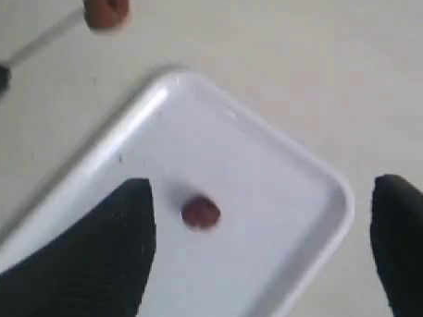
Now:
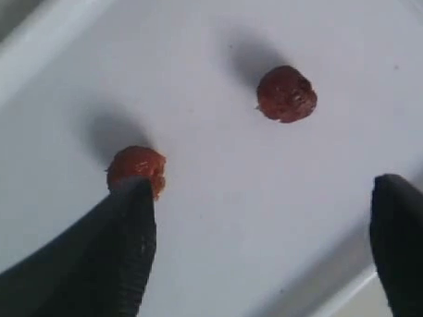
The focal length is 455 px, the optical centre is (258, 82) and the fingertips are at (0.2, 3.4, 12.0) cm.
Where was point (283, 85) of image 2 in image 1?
[197, 208]
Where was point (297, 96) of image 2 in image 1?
[207, 212]
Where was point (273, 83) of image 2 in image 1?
[191, 208]
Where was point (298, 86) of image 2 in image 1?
[207, 207]
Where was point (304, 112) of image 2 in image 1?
[213, 221]
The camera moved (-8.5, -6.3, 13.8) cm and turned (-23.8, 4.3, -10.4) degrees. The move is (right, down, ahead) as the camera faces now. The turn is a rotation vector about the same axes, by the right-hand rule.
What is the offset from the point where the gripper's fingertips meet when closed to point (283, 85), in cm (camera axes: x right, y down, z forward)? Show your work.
Match in image 1: (197, 208)
Lens distortion: small
With the camera's turn undone = (197, 208) rotated by (23.8, -4.3, 10.4) degrees = (159, 1)
Disparity in x = 159 - 283 = -124 px
Pixels from centre = 159 - 258 = -99 px
Depth = (focal length * move right - pixels from centre * move ahead) / disparity = (455 * (-8.5) - (-99) * 13.8) / (-124) = (-3867.5 - (-1366.2)) / (-124) = -2501.3 / (-124) = 20.2 cm
Right of the camera = (x - centre x) * depth / focal length = (283 - 258) * 20.2 / 455 = 1.1 cm
Down from the camera = (y - centre y) * depth / focal length = (85 - 82) * 20.2 / 455 = 0.1 cm
From the fingertips = (right, down, depth) - fingertips = (1.1, 0.1, 20.2) - (0.2, 3.4, 12.0) = (0.9, -3.3, 8.2) cm
Would the fingertips close on that exact spot? no
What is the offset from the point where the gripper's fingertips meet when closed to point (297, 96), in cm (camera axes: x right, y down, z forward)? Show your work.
Match in image 1: (207, 212)
Lens distortion: small
With the camera's turn undone = (207, 212) rotated by (23.8, -4.3, 10.4) degrees = (168, 6)
Disparity in x = 168 - 297 = -129 px
Pixels from centre = 168 - 258 = -90 px
Depth = (focal length * move right - pixels from centre * move ahead) / disparity = (455 * (-8.5) - (-90) * 13.8) / (-129) = (-3867.5 - (-1242)) / (-129) = -2625.5 / (-129) = 20.4 cm
Right of the camera = (x - centre x) * depth / focal length = (297 - 258) * 20.4 / 455 = 1.7 cm
Down from the camera = (y - centre y) * depth / focal length = (96 - 82) * 20.4 / 455 = 0.6 cm
From the fingertips = (right, down, depth) - fingertips = (1.7, 0.6, 20.4) - (0.2, 3.4, 12.0) = (1.5, -2.8, 8.4) cm
Would the fingertips close on that exact spot? no
